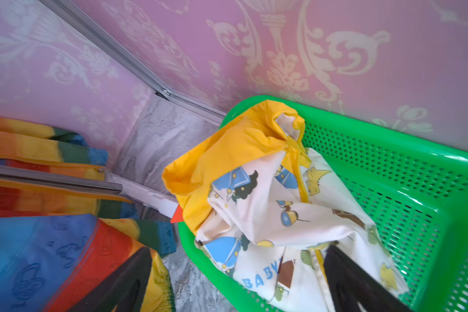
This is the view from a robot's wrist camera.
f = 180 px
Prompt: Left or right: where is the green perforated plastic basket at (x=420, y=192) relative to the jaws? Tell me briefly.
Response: Right, I think.

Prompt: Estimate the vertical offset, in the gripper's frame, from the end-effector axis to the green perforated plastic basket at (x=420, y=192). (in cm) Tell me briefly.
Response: Move the gripper 6.3 cm down.

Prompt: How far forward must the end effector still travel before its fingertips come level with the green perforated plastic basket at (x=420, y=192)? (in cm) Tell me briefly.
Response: 13.6 cm more.

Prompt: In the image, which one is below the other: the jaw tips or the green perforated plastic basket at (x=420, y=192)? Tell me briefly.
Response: The jaw tips appear below the green perforated plastic basket at (x=420, y=192) in the image.

